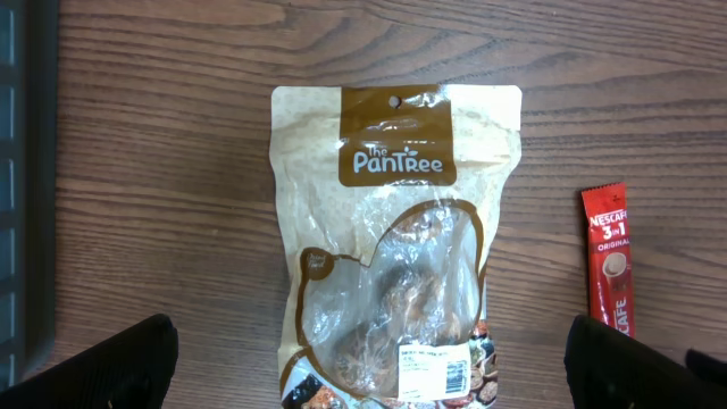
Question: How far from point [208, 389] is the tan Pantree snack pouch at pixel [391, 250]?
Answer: approximately 0.169 metres

